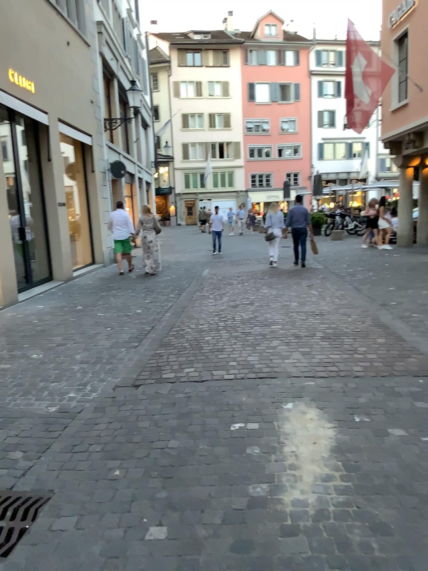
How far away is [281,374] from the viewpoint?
390 centimetres

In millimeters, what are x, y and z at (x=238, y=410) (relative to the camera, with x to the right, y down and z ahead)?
(174, 895, 3232)

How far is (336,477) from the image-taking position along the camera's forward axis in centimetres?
235

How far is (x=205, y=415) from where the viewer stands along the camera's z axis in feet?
10.5

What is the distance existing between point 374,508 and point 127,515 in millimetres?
1119

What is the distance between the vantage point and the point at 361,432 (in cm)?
281

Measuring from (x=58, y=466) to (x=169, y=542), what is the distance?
990 mm

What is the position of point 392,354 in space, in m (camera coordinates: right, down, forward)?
(1.60, 0.67, 4.23)

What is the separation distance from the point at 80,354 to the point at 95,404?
4.23 feet

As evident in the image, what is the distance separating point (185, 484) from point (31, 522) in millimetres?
736

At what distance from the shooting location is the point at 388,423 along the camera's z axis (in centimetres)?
291

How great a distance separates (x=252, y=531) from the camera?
1998 millimetres

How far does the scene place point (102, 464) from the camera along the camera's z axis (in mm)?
2662

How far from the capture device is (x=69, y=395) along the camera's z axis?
370cm

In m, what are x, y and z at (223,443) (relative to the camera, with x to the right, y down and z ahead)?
(0.06, 0.96, 2.77)

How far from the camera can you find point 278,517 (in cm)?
207
